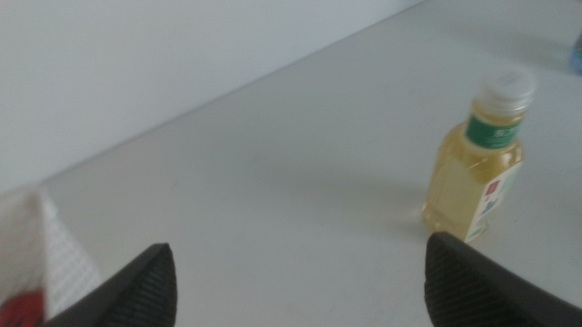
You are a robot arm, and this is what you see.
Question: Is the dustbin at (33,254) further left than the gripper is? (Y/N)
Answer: Y.

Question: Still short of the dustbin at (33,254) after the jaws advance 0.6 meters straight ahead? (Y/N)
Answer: N.

